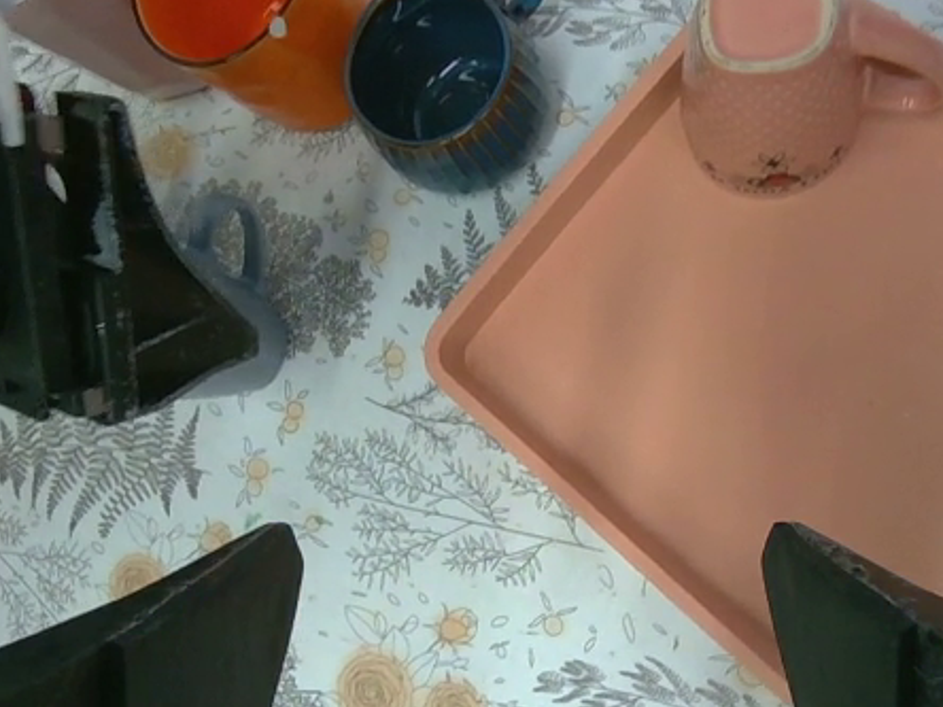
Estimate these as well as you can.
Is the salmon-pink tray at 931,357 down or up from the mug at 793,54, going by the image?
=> Down
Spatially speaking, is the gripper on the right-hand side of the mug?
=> No
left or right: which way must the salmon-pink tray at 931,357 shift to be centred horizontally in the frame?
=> Left
